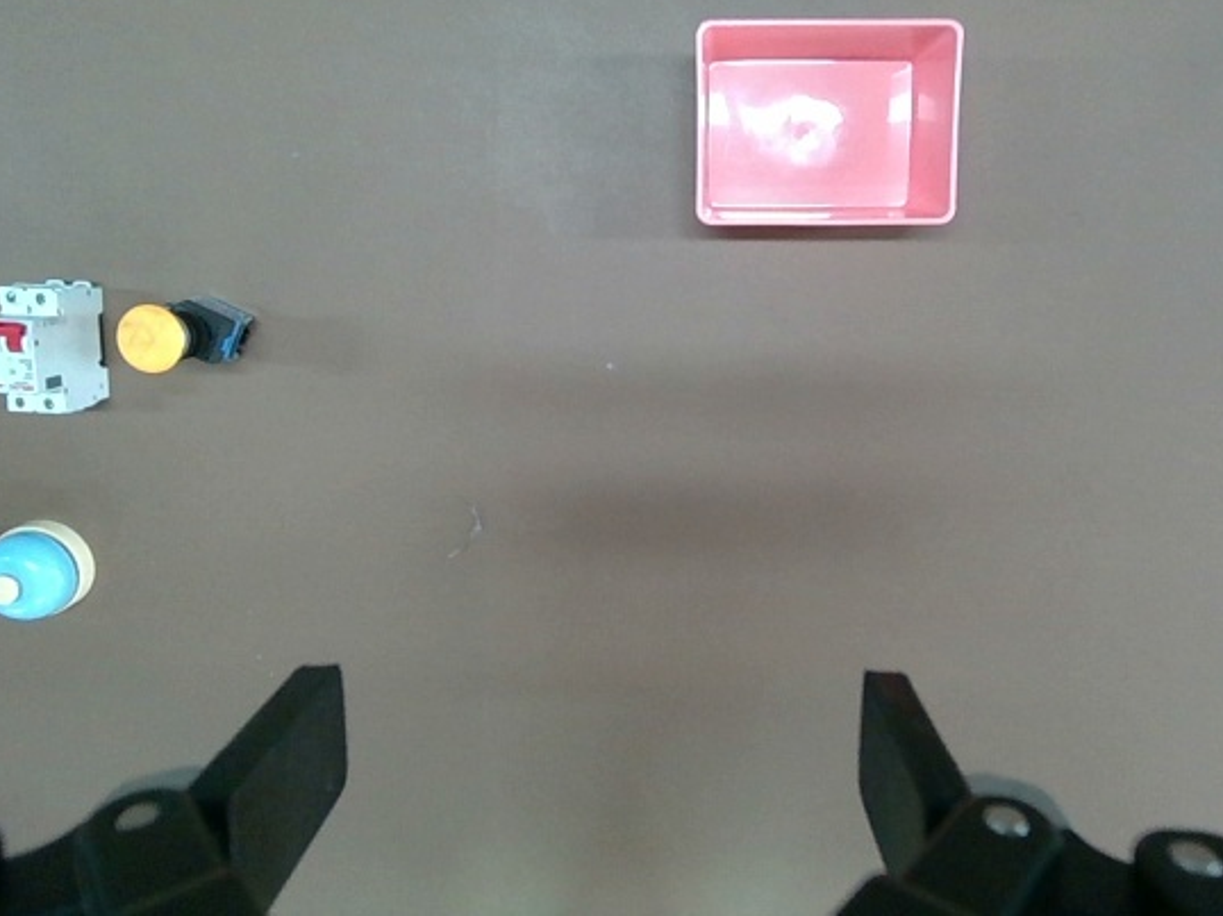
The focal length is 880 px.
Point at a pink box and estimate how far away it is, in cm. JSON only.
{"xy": [828, 119], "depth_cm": 54.5}
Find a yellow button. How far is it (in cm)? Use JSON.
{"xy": [151, 330], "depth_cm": 49.1}
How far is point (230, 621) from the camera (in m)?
0.604
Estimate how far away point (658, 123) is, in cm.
54.8
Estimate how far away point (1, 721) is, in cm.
61.7
